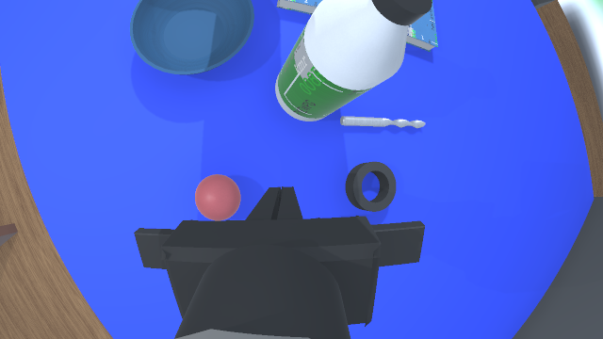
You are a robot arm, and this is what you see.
The segment joining the bowl at pixel (x=189, y=33) and the bottle at pixel (x=345, y=54) has a length of 183 mm.
The segment joining the ball at pixel (x=218, y=197) and the spot at pixel (x=510, y=47) has a length of 541 mm.
The segment joining the spot at pixel (x=561, y=222) and the spot at pixel (x=157, y=319) has a length of 726 mm.
The segment joining the spot at pixel (x=136, y=195) and the spot at pixel (x=431, y=23) has a length of 400 mm.
